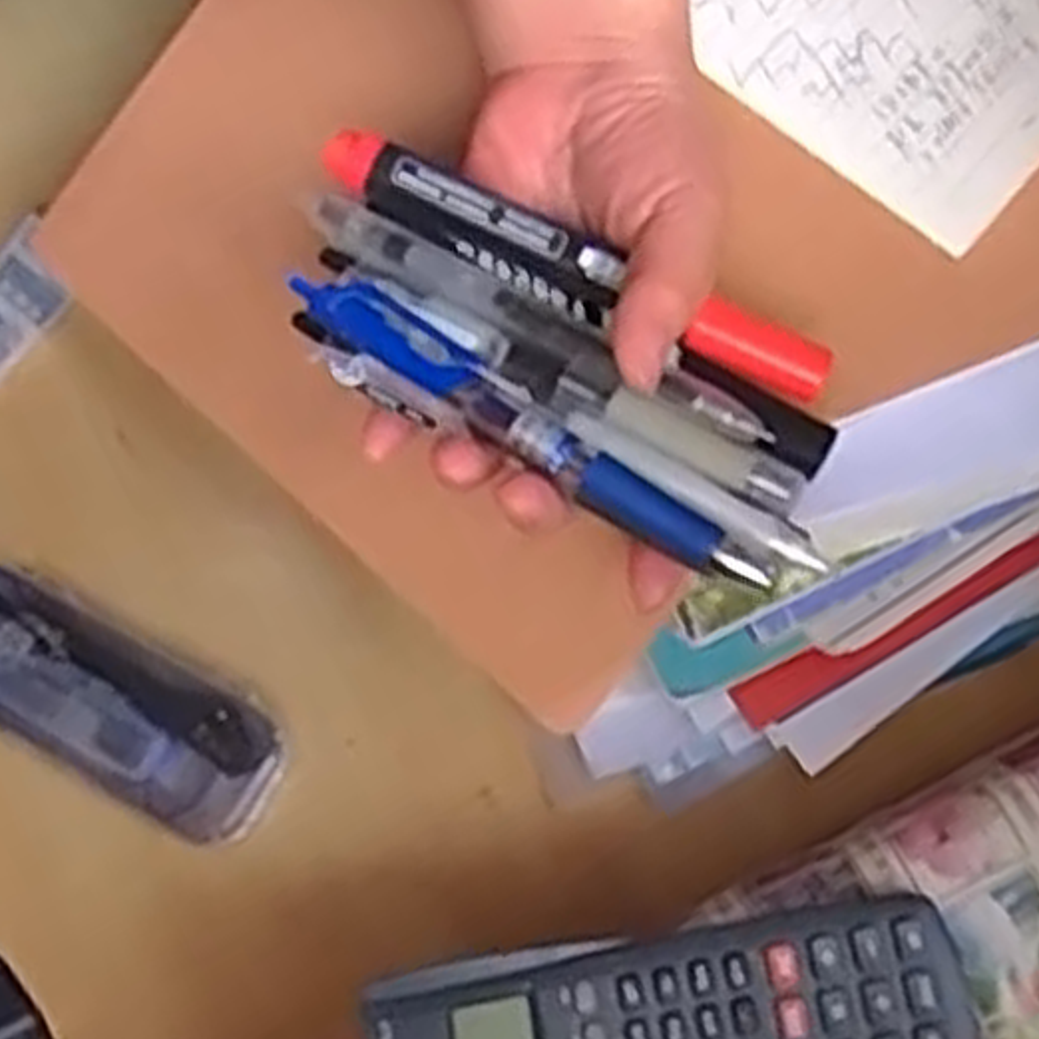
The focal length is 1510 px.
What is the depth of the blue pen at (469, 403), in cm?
38.7
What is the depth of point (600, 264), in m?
0.39
